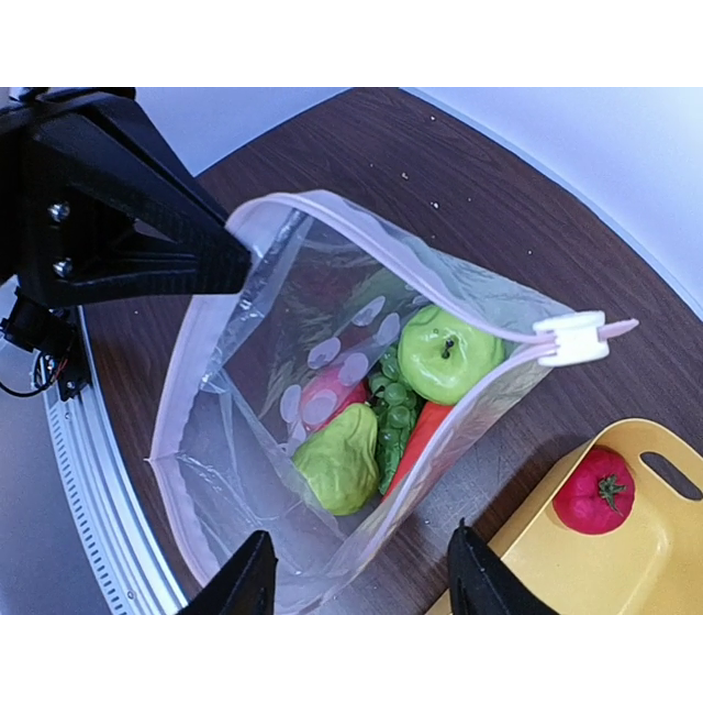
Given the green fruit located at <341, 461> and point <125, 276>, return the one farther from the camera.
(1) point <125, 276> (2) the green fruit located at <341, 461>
2
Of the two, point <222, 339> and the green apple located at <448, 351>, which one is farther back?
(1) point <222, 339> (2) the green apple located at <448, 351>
2
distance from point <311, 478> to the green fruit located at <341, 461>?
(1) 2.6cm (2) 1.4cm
1
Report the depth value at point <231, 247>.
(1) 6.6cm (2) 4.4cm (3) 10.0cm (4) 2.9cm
3
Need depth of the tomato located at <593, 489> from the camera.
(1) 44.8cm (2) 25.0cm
2
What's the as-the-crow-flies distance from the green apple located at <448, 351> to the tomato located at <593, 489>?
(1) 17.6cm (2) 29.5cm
1
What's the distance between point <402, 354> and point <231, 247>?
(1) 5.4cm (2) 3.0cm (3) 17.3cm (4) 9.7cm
3
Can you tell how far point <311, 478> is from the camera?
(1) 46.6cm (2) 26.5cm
2
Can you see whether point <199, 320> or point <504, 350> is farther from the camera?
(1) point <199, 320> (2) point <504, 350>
2
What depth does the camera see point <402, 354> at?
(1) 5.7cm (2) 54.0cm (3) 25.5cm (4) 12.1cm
3
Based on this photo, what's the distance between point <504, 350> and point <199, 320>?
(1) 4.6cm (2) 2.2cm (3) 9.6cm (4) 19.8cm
4
